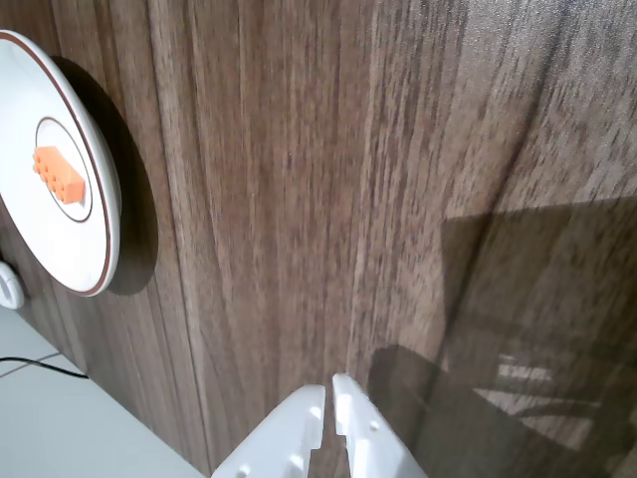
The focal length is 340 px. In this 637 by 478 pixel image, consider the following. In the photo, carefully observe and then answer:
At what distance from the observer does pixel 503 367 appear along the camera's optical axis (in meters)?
0.105

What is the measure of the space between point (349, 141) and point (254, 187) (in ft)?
0.153

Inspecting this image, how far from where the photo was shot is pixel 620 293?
0.267ft

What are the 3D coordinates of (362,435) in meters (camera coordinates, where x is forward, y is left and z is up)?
(0.082, -0.017, -0.041)

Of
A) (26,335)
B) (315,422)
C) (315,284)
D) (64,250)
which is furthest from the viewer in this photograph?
(26,335)

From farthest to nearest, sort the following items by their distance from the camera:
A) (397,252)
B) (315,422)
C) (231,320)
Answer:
(231,320)
(397,252)
(315,422)

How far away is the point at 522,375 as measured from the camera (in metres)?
0.102

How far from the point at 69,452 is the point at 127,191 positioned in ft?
0.964

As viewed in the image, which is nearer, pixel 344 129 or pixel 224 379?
pixel 344 129

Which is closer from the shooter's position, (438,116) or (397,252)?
(438,116)

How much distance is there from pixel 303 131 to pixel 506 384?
10.4 centimetres

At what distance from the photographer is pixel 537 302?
93 mm

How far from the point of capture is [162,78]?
151mm

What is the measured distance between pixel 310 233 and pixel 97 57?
14.6 cm

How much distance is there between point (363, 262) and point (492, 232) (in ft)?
0.133

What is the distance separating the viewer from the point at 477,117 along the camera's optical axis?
0.286 feet

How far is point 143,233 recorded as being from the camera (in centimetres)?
20.5

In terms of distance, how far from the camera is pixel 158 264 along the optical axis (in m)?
0.208

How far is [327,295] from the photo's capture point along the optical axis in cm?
13.7

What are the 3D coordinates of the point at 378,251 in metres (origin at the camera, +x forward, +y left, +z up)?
(0.117, -0.030, 0.003)

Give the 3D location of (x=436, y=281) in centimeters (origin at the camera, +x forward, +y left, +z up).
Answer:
(10.8, -4.6, -0.6)

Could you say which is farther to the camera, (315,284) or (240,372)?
(240,372)

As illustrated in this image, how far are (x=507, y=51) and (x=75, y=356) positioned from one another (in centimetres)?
46.1
